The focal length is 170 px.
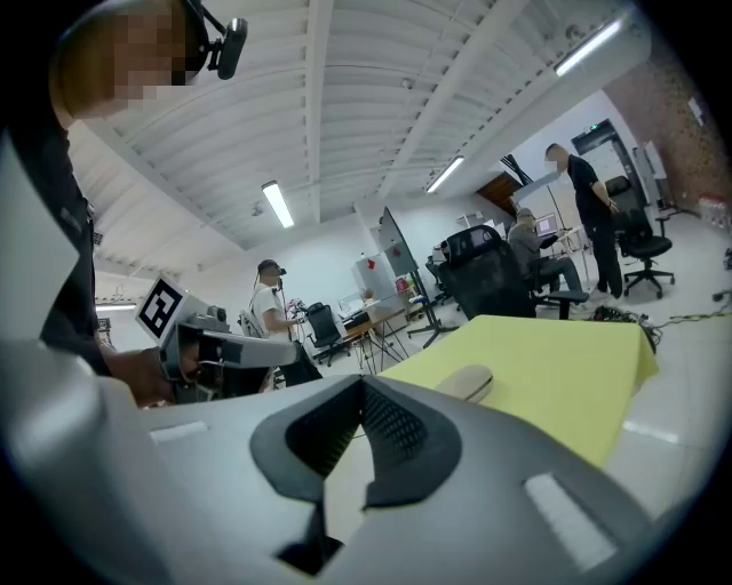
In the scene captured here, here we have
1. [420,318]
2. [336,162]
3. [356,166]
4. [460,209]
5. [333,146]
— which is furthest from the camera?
[460,209]

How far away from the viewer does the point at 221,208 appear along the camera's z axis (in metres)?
1.951

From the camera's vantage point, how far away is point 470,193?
14.436 ft

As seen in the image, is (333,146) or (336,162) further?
(336,162)

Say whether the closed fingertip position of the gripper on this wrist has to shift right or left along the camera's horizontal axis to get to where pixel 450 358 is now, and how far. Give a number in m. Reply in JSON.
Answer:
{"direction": "right", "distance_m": 0.284}

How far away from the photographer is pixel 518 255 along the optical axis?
139.2cm

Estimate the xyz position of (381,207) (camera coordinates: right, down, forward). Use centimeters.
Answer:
(37.5, -189.1, 376.5)

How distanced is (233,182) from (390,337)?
10.856ft

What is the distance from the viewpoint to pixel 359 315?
163.7cm

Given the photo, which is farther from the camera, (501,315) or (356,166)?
(356,166)

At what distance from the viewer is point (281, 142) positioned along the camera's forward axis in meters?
1.488

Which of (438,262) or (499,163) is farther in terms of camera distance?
(499,163)

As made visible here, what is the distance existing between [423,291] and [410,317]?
1389mm

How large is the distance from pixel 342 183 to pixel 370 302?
7.185 ft

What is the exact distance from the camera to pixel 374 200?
147.74 inches

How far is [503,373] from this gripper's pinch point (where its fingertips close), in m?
0.438

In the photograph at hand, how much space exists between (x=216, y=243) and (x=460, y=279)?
3903mm

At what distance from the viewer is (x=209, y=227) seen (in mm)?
1937

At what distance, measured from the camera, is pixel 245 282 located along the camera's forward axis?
3101 mm

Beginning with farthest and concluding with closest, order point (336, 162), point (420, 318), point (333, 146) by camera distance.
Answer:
1. point (420, 318)
2. point (336, 162)
3. point (333, 146)

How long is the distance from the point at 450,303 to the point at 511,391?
3487mm

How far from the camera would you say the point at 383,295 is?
3.174 meters

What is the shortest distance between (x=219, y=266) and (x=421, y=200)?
16.381 feet

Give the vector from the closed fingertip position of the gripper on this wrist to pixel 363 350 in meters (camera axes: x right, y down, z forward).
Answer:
(-0.027, 0.949, 2.608)

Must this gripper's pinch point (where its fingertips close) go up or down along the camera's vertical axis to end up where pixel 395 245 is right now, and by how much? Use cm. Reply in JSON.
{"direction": "up", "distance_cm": 57.3}

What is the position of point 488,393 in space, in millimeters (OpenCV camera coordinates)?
(272, 231, 296)

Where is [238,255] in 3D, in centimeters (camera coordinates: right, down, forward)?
(-266.6, -70.6, 312.1)
